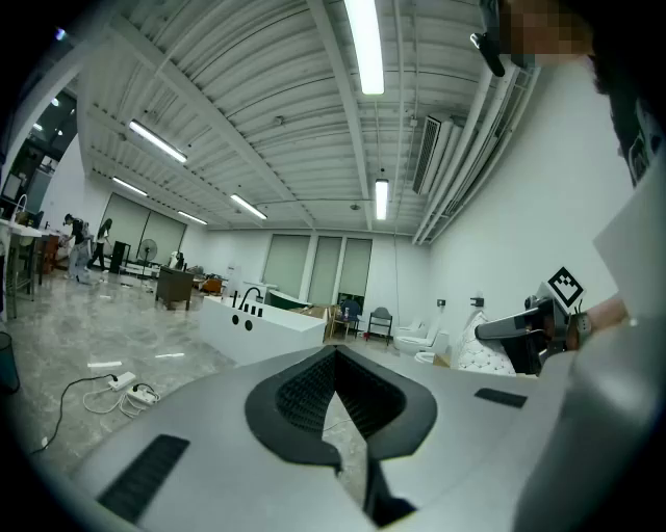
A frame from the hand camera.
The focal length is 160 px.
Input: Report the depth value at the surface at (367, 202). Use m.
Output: 2.88
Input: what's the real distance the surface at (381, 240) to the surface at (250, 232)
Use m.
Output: 4.77
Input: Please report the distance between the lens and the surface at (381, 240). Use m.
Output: 4.26
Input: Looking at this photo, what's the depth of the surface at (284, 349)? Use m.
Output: 1.28
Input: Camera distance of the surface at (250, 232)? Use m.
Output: 5.57
